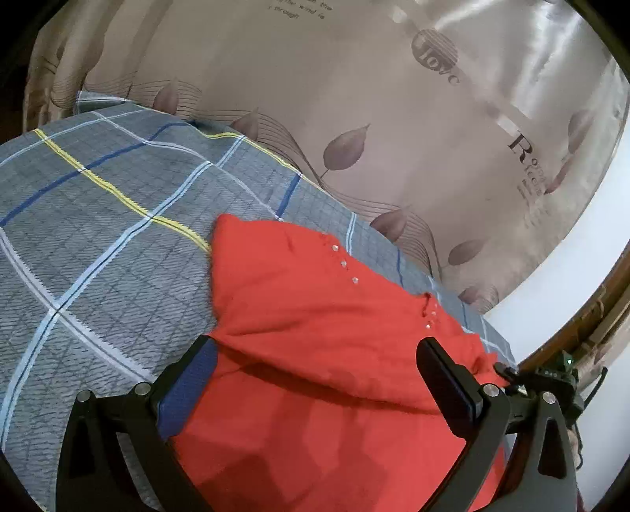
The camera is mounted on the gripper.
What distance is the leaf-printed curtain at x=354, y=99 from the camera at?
28.4 cm
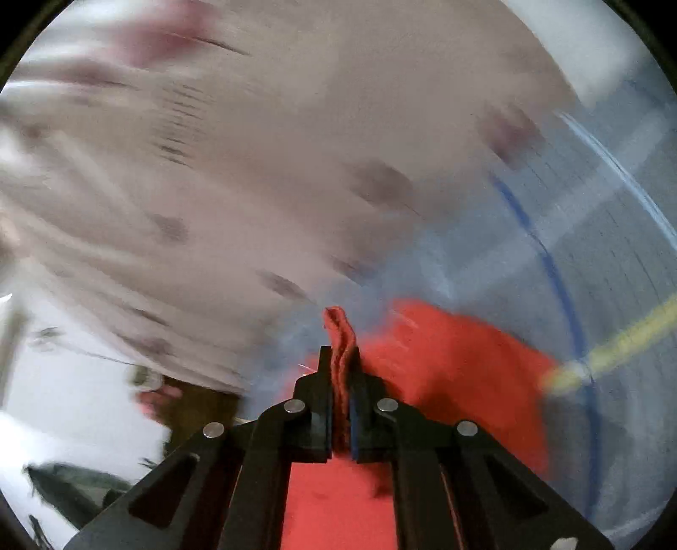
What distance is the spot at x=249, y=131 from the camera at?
20.3 cm
